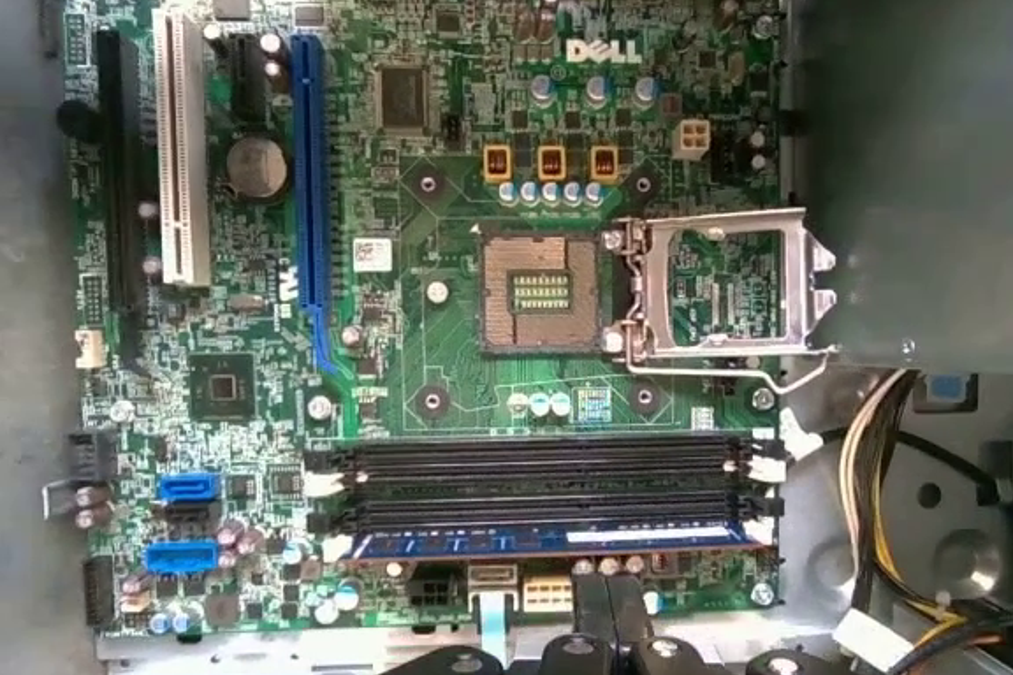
Question: how wide would u say the open processor socket near [537, 287] is
[A] 39mm
[B] 84mm
Answer: A

Question: What is the depth value of the open processor socket near [537, 287]?
[A] 431mm
[B] 242mm
Answer: B

Question: Straight-line distance, the ram near [556, 537] to the open processor socket near [537, 287]?
[A] 86mm
[B] 131mm
Answer: A

Question: please estimate depth for the ram near [556, 537]
[A] 64mm
[B] 233mm
[C] 122mm
[D] 446mm
Answer: B

